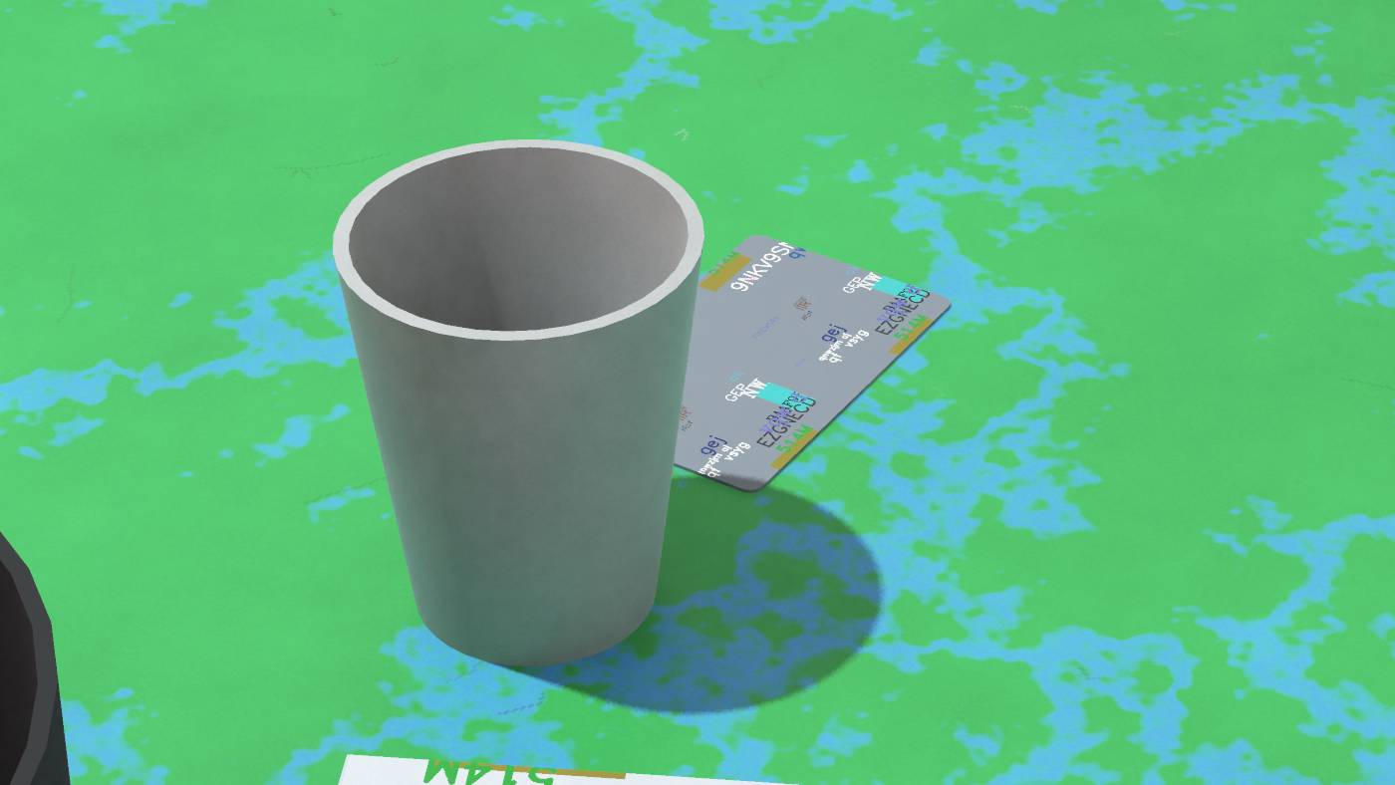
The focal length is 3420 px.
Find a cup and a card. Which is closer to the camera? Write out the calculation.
Cup: at (525, 416), depth: about 62.8 cm
Card: at (785, 355), depth: about 75.9 cm
Comparison: 62.8 < 75.9
Closer to the camera: cup
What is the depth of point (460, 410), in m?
0.629
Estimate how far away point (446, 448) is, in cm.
63.8
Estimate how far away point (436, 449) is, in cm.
63.9
